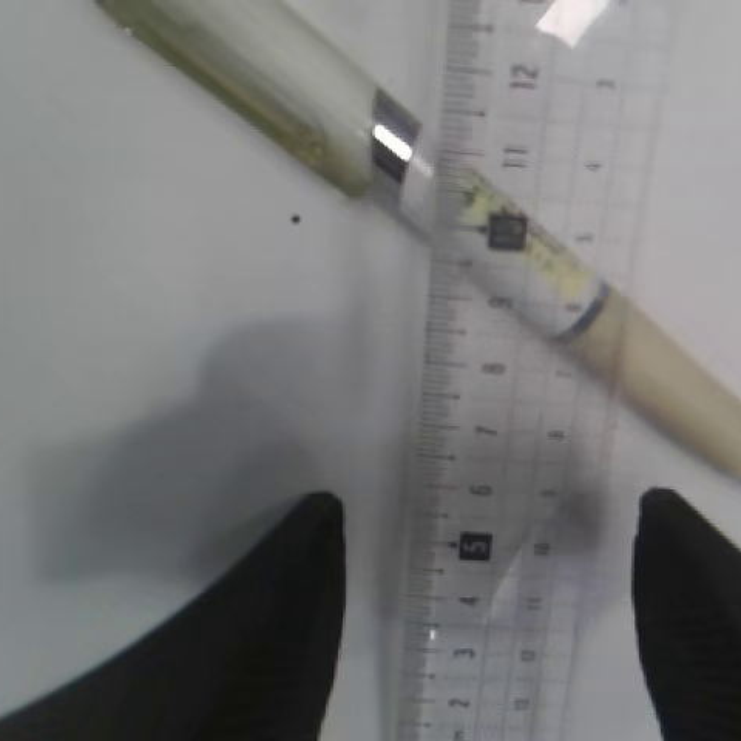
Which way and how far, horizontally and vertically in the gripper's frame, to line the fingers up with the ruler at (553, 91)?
right 0.9 cm / up 6.8 cm
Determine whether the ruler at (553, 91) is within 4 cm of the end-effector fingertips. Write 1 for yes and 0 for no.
0
